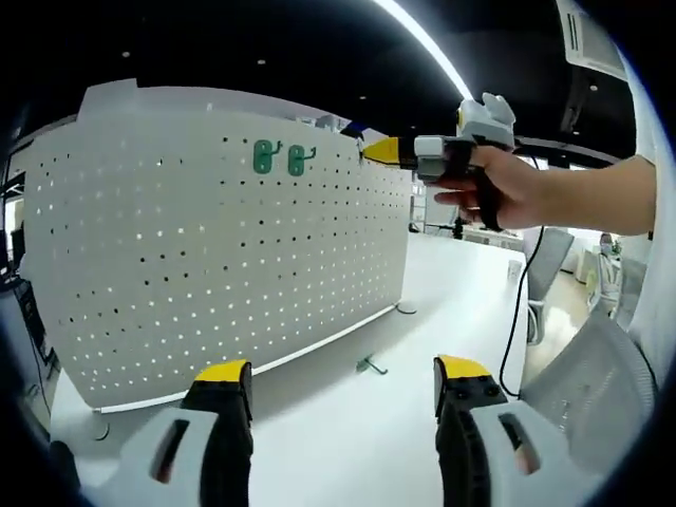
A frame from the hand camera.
1. Say which is nearer to the lens: the surface at column 292, row 127 or the white table at column 444, row 306.
surface at column 292, row 127
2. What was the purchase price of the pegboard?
The photo cannot show that.
3. How much extra distance from the camera does the surface at column 445, row 307 have compared with the surface at column 443, row 172? (in centimetres)
33.3
4. Estimate depth: the surface at column 186, row 205. (in centimetres)
19.8
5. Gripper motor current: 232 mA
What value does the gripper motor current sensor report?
The gripper motor current sensor reports 232 mA.
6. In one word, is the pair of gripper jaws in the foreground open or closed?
Open
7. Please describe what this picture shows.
A wide-angle view shows a white pegboard with green hooks standing on a white table, while a person's arm extends a yellow-tipped gripper device towards the board and another gripper's yellow-tipped jaws appear in the foreground.
